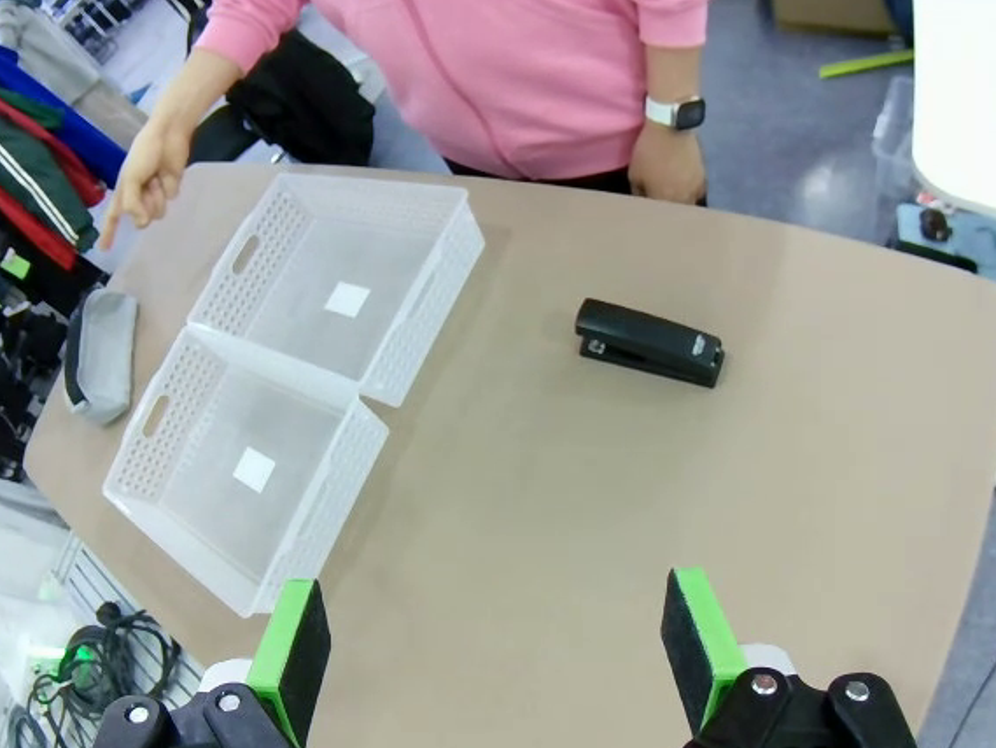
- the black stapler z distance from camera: 467 mm
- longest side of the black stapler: 118 mm
